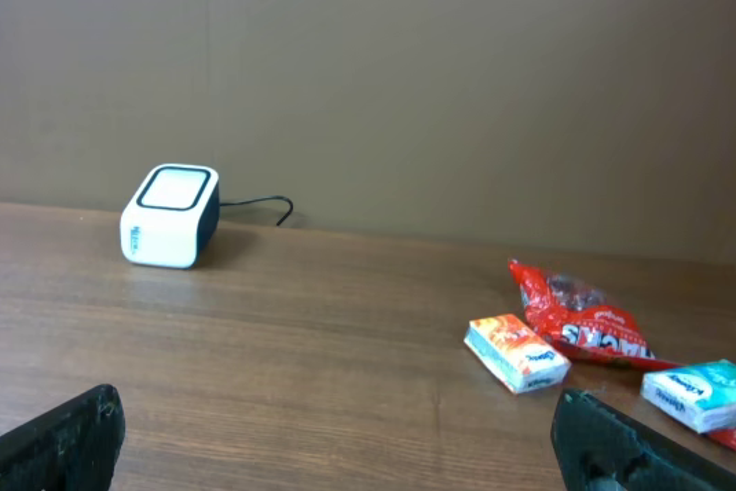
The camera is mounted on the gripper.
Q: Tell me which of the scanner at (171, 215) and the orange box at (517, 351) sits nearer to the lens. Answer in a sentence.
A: In the depth comparison of the scanner at (171, 215) and the orange box at (517, 351), the closer one is the orange box.
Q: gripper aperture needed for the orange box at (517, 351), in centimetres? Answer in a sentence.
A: The orange box at (517, 351) has a width of 5 centimetres.
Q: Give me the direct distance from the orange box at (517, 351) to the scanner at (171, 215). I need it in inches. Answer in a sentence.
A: The distance of the orange box at (517, 351) from the scanner at (171, 215) is about 15 inches.
